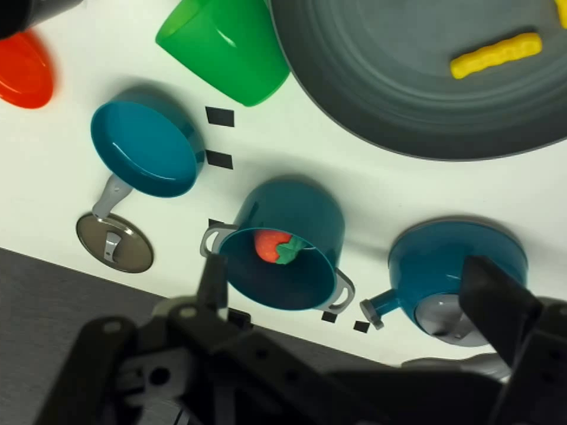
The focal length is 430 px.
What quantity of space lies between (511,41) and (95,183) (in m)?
0.437

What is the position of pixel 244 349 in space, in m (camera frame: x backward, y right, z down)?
(-0.092, -0.008, 0.029)

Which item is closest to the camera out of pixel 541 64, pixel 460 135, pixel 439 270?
pixel 541 64

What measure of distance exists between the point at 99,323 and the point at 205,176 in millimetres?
360

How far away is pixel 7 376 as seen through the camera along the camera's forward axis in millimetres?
889

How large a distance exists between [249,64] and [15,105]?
0.286m

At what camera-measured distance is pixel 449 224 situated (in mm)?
411

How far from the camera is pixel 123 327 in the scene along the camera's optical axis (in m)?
0.106

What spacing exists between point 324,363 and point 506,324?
973mm

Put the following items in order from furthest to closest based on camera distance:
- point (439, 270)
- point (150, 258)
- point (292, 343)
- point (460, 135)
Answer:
point (292, 343)
point (150, 258)
point (439, 270)
point (460, 135)

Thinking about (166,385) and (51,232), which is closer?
(166,385)

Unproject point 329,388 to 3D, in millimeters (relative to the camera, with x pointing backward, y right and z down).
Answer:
(-79, 8, 32)

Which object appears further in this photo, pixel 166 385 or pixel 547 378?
pixel 166 385

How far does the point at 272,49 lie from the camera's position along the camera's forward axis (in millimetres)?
316

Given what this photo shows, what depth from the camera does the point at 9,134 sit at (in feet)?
1.587

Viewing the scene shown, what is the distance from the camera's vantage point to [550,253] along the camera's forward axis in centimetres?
41.9

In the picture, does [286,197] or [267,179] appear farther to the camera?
[267,179]

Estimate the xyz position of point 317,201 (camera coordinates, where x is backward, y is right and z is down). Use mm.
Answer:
(-399, 31, -10)

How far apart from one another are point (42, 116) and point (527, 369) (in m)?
0.496

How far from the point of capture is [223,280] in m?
0.136

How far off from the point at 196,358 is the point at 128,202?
0.452 metres

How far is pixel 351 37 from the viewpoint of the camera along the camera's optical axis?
12.61 inches

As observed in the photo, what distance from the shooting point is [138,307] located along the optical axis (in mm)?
1034
